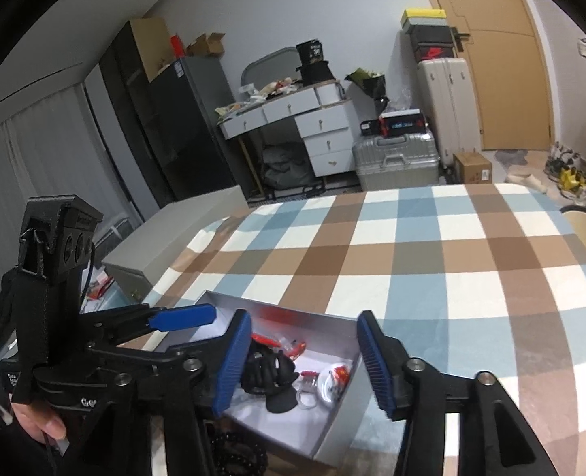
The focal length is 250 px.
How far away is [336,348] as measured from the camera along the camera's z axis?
191 mm

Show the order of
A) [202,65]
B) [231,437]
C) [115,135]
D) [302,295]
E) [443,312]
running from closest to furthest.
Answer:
[231,437] → [443,312] → [302,295] → [202,65] → [115,135]

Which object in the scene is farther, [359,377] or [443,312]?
[443,312]

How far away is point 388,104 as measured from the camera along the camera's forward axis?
4.556ft

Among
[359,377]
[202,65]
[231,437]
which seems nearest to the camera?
[359,377]

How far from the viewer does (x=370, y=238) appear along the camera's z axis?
33.9 cm

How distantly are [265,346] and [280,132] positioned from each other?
7.002 feet

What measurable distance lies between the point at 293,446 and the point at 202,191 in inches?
92.61

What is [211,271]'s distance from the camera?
1.369 feet

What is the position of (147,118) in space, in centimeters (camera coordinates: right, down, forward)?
(-146.6, -121.0, 199.1)

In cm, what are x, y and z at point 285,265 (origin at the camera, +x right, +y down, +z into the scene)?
(-1.0, 4.0, 35.5)

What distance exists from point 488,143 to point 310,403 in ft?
7.205

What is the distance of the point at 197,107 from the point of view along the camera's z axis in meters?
1.682

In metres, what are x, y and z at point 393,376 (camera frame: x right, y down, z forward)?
(0.033, 0.046, 0.068)

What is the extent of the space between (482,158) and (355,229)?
1.215 meters

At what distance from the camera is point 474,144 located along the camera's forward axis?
1.128 metres

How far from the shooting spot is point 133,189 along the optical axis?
265.6 cm

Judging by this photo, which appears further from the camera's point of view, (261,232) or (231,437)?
(261,232)

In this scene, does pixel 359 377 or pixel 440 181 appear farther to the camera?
pixel 440 181

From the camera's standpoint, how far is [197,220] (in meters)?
0.550

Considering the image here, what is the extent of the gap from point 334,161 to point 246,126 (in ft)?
2.266

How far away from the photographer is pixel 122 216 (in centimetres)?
155.9

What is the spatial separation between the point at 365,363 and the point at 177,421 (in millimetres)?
77
